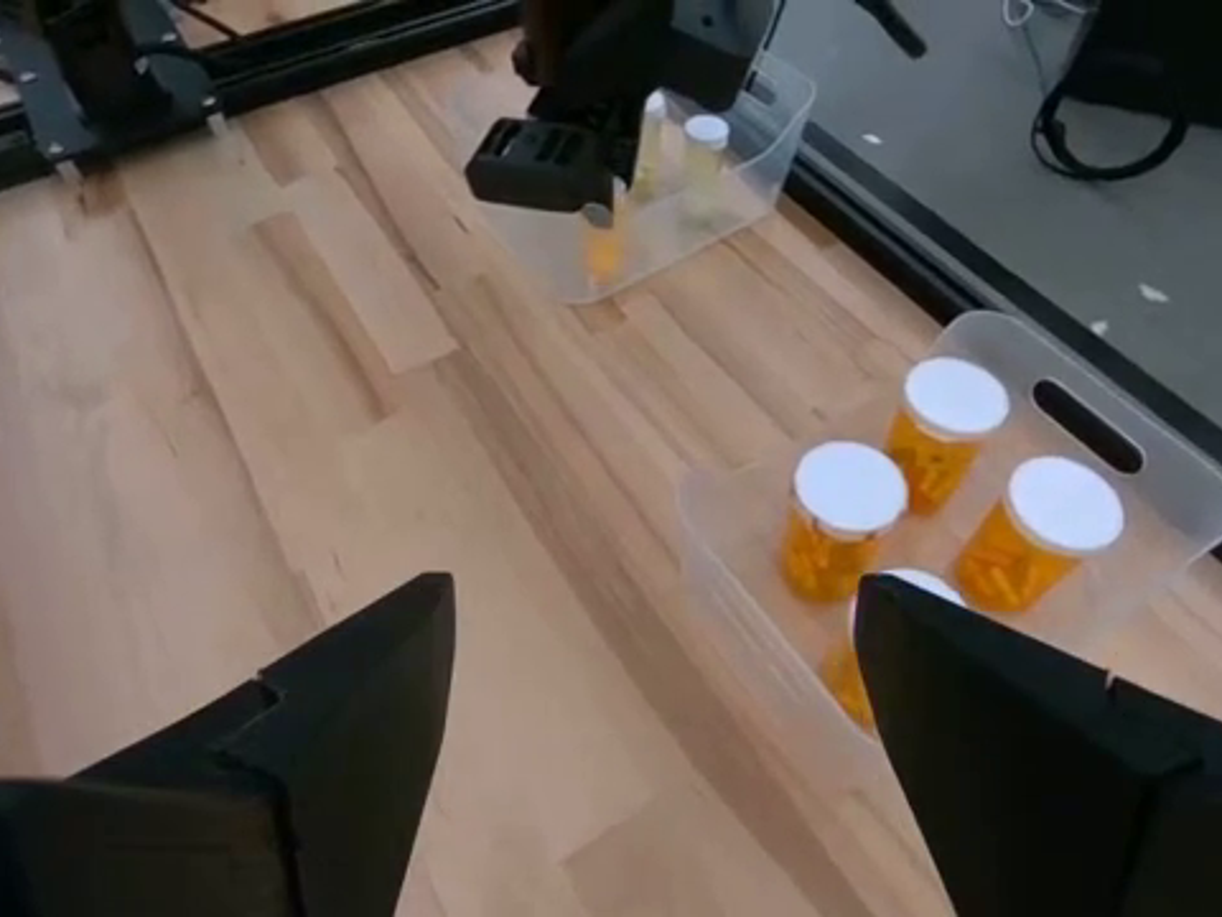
(1) Based on the photo, is the white cap @ 851,487 too wide to grip with fingers that open to 1 in? True or false?
Solution: True
(2) In the picture, would the bottle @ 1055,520 be moved right or left to get to the white cap @ 851,487?
Solution: left
